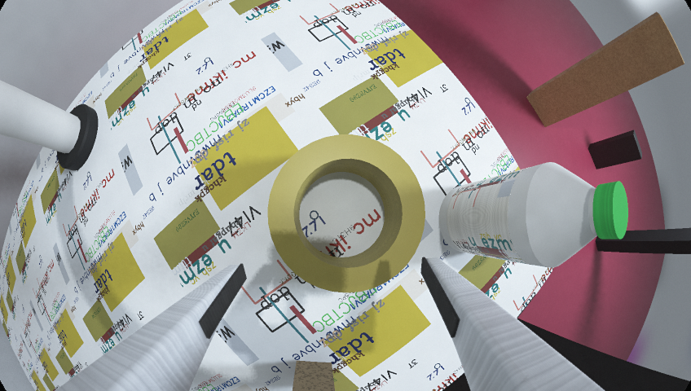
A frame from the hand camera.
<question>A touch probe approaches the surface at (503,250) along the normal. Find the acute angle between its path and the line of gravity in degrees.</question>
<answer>90 degrees</answer>
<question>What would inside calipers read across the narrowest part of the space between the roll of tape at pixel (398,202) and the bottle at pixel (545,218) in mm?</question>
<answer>37 millimetres</answer>
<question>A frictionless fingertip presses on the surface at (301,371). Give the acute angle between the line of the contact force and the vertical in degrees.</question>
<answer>90 degrees</answer>
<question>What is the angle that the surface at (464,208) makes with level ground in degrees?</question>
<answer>90 degrees</answer>
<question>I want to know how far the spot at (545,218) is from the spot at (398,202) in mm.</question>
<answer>102 millimetres</answer>
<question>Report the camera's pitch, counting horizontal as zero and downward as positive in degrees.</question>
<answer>82 degrees</answer>
